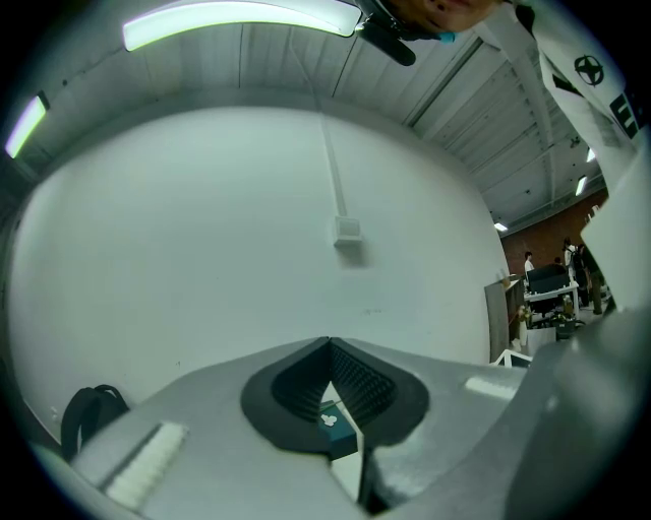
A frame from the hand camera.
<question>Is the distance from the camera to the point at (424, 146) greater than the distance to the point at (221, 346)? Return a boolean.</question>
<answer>true</answer>
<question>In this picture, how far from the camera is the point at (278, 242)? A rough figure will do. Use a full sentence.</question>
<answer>The distance from the camera to the point at (278, 242) is 43 cm.</answer>
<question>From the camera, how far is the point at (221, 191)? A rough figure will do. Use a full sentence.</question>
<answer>From the viewpoint of this photo, the point at (221, 191) is 41 cm away.</answer>
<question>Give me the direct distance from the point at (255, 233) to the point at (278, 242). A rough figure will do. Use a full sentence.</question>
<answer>From the point at (255, 233) to the point at (278, 242) it is 7 cm.</answer>
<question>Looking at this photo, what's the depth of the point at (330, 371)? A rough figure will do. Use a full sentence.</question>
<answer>The point at (330, 371) lies at roughly 9 cm from the camera.</answer>
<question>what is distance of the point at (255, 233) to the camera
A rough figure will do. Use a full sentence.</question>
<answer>The point at (255, 233) has a depth from the camera of 41 cm.</answer>
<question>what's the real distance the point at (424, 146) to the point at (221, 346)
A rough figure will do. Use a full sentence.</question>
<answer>The direct distance between the point at (424, 146) and the point at (221, 346) works out to 180 cm.</answer>
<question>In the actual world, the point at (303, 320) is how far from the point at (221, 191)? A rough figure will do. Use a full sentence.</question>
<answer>Taking depth into account, the point at (303, 320) and the point at (221, 191) are 47 cm apart.</answer>
